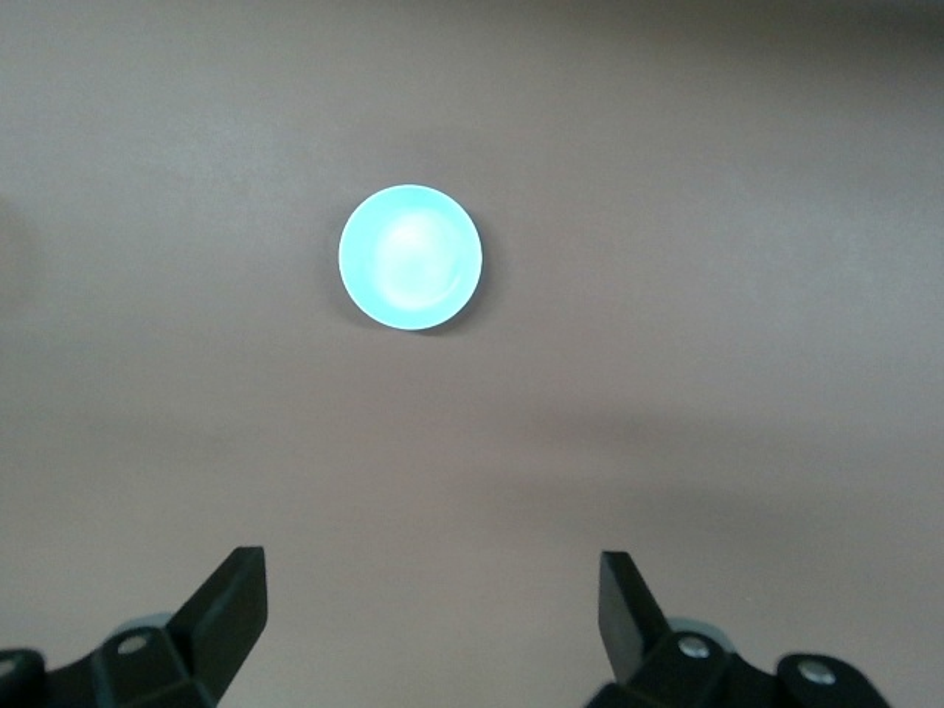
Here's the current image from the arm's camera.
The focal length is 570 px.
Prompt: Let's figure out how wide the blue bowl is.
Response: roughly 124mm

